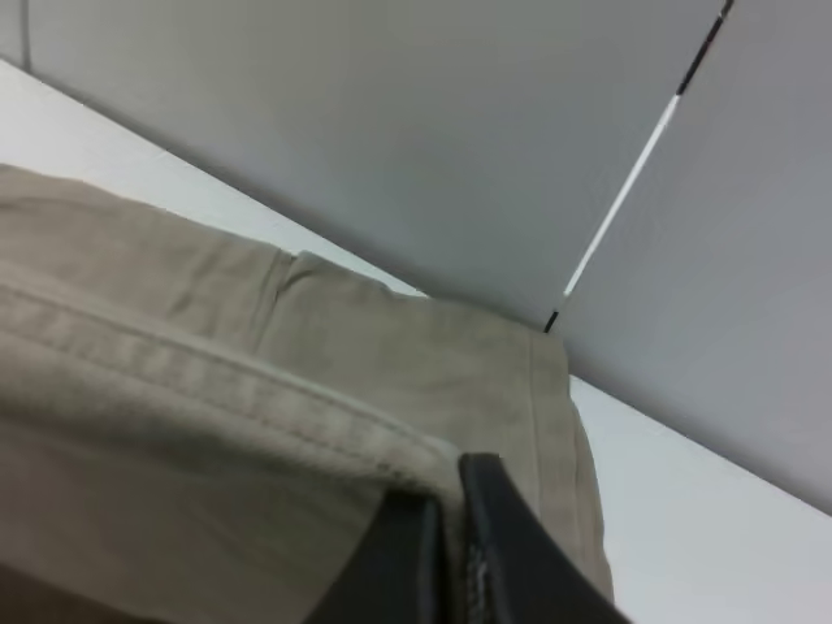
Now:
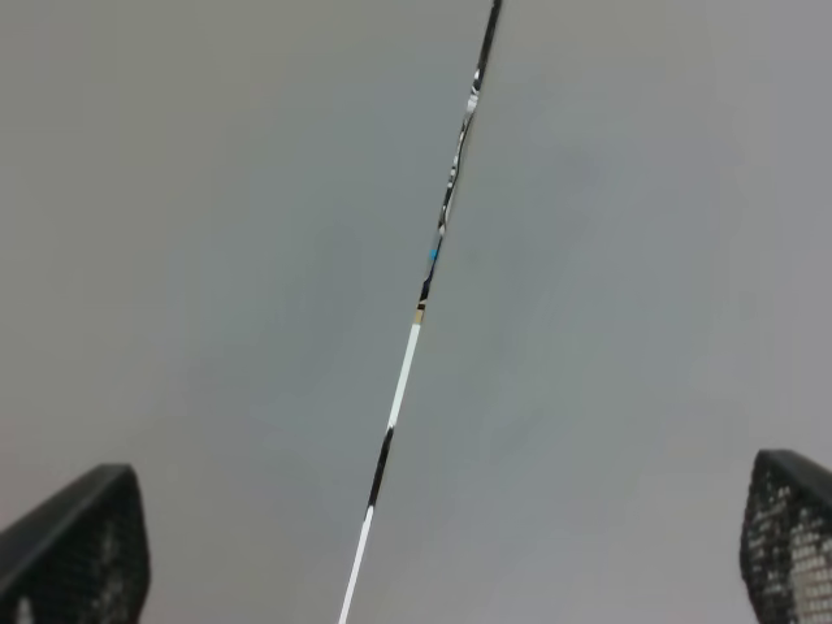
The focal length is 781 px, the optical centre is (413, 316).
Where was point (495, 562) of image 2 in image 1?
[758, 160]
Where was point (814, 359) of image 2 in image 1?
out of view
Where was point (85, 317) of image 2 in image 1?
out of view
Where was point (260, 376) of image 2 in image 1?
out of view
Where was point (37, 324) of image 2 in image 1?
out of view
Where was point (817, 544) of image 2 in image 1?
on the gripper
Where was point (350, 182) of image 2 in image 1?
out of view
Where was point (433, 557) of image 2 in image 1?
[701, 146]
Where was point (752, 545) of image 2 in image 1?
on the gripper
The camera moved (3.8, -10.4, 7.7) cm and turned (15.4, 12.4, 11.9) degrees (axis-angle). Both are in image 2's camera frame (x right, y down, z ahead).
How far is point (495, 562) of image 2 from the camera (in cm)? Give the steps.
In image 1: (758, 160)
Lens distortion: small
With the camera's turn undone = (758, 160) rotated by (-15.4, -12.4, -11.9) degrees = (551, 329)
Disparity in y = 329 - 562 = -233 px
Pixels from centre = 329 - 316 = 13 px
Depth = (focal length * move down - pixels from centre * move ahead) / disparity = (781 * (-10.4) - 13 * 7.7) / (-233) = (-8122.4 - 100.1) / (-233) = -8222.5 / (-233) = 35.3 cm
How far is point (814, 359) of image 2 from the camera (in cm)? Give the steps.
In image 1: out of view, so can't triangulate
Depth ~ 32.3 cm
